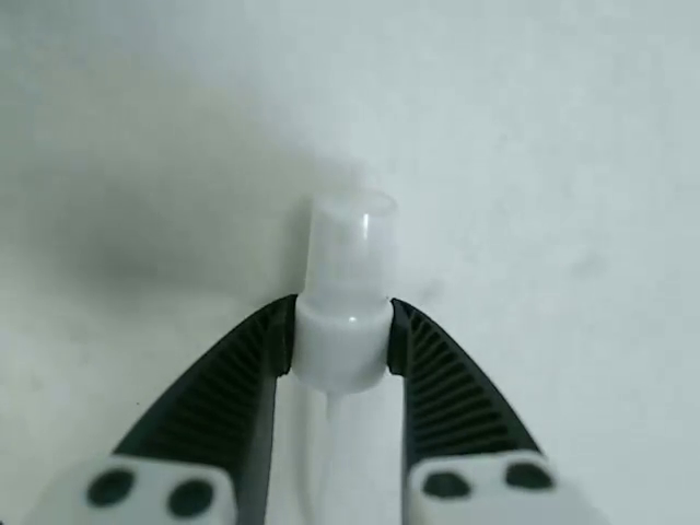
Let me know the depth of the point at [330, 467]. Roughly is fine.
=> 163 millimetres
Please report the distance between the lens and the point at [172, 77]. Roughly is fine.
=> 113 millimetres
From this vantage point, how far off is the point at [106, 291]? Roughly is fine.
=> 134 millimetres
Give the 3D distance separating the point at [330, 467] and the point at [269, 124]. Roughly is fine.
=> 111 millimetres
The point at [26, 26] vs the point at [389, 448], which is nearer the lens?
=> the point at [26, 26]
